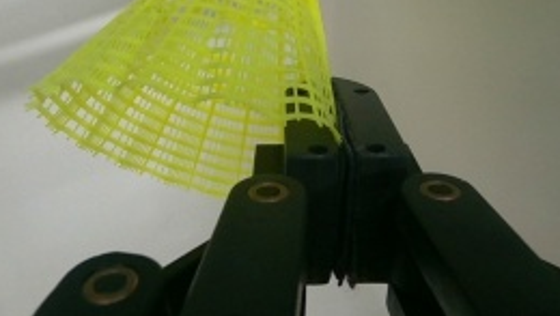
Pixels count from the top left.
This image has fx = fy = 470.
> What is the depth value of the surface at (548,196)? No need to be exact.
20 cm.
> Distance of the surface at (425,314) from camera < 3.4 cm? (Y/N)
N.
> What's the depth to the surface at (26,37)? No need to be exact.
19 cm.
